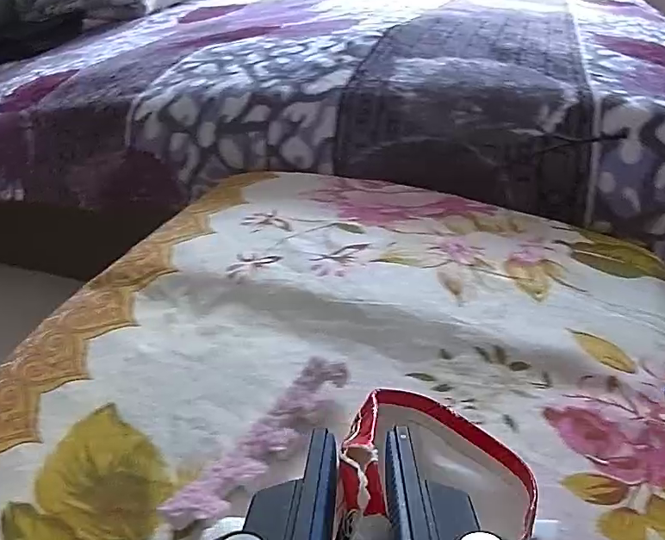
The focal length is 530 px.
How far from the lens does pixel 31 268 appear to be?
965mm

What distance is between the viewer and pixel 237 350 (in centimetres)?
35.7

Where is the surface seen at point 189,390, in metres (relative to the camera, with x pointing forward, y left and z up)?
(0.331, 0.094, -0.077)

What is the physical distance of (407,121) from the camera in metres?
0.517

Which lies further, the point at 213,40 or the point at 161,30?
the point at 161,30

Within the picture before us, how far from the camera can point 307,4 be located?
1.093 metres

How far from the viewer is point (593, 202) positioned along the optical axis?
467mm

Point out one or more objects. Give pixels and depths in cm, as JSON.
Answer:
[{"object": "purple-covered bed", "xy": [371, 90], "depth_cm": 53.4}]

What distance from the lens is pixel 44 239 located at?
0.869 m

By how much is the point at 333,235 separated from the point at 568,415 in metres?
0.242

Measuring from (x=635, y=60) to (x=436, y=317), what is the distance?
20.22 inches

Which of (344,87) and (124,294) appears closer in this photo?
(124,294)

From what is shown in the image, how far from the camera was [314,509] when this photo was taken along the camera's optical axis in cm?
8.4

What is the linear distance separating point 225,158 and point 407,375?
38.6 centimetres

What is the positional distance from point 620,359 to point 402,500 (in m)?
0.288

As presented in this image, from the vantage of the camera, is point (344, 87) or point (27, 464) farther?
point (344, 87)

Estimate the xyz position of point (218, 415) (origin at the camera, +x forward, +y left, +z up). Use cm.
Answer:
(31.3, 7.1, -8.8)

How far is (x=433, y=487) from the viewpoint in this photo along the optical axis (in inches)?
3.52
